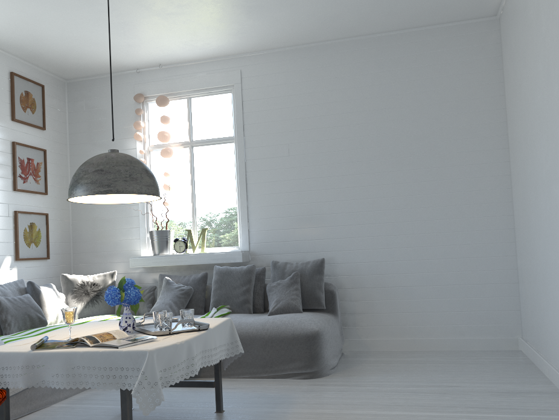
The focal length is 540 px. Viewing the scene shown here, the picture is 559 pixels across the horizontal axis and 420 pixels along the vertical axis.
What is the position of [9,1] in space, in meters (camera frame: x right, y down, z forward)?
(-2.55, -1.96, 5.14)

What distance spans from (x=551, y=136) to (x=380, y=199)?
2.39 metres

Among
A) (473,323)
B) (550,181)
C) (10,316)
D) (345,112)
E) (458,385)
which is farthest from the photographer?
(345,112)

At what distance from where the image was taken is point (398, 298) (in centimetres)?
610

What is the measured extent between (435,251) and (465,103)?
5.60 ft

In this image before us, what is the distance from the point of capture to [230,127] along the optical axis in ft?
22.4

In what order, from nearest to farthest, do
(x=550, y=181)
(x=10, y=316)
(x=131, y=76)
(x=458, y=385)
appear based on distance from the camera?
(x=550, y=181), (x=458, y=385), (x=10, y=316), (x=131, y=76)

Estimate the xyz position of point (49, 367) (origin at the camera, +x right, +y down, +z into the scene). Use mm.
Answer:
(-1228, 842, 2843)

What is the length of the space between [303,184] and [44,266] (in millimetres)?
3395

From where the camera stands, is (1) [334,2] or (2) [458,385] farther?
(1) [334,2]

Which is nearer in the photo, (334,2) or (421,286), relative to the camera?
(334,2)

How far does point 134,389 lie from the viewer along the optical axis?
260 centimetres

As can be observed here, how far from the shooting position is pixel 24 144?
6.47m

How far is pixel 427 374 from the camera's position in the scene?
15.9ft

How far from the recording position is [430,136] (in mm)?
6132

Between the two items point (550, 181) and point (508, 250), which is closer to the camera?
point (550, 181)

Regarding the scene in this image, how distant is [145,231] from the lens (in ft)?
22.8

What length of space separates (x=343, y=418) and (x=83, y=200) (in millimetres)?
2354

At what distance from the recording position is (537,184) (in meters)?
4.60

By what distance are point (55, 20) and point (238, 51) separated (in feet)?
6.90

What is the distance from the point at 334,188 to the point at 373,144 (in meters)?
0.69

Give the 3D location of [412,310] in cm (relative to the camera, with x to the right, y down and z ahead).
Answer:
(152, 115, 606)

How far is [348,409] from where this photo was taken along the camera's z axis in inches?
154
